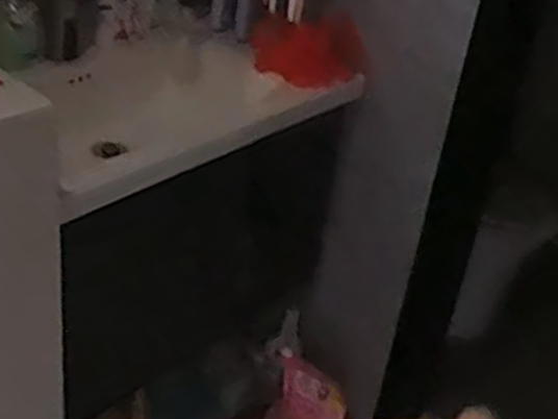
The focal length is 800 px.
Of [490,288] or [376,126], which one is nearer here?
[376,126]

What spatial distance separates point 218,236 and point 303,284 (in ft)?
0.890

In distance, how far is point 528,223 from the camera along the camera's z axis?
200.5 centimetres

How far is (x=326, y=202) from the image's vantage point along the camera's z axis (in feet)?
5.937

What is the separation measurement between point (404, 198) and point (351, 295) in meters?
0.323

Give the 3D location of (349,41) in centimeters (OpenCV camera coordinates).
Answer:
(13.6, -32.5, 153.9)

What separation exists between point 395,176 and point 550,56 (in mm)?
420

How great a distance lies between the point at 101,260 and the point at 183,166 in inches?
19.83

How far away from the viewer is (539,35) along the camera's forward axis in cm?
156.9

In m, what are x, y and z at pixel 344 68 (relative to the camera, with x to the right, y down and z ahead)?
(0.125, -0.271, 1.530)

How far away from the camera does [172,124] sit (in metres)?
1.454

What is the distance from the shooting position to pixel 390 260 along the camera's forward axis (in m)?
1.983

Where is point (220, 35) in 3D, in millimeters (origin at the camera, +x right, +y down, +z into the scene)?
(-119, -352, 1612)

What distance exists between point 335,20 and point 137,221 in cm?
56.2

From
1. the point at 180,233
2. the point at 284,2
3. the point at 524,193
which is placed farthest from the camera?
the point at 524,193

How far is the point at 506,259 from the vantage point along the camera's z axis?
2.076 m

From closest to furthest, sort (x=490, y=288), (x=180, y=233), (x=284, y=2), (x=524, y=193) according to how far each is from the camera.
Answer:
(x=284, y=2) < (x=180, y=233) < (x=524, y=193) < (x=490, y=288)

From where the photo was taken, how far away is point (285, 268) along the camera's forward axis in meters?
1.857

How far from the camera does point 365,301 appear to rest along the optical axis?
2.072 m

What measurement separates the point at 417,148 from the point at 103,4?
74.0 cm

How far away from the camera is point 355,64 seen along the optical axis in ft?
5.101

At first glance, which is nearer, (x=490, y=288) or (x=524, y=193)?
(x=524, y=193)
